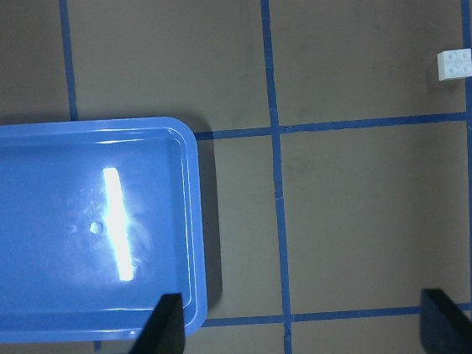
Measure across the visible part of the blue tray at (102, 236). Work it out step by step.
Real size ≈ 26.2 cm
Opposite edges: (94, 121), (104, 339)
Apparent size = √((104 - 94)² + (339 - 121)²) = 218 px
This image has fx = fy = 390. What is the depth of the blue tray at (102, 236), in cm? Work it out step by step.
Distance from the camera = focal length · real size / apparent size = 390 · 26.2 / 218 = 46.9 cm
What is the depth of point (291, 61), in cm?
46.9
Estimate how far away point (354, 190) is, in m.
0.480
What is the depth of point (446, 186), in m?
0.478
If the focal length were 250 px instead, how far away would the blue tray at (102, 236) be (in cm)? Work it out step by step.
Distance from the camera = focal length · real size / apparent size = 250 · 26.2 / 218 = 30.0 cm
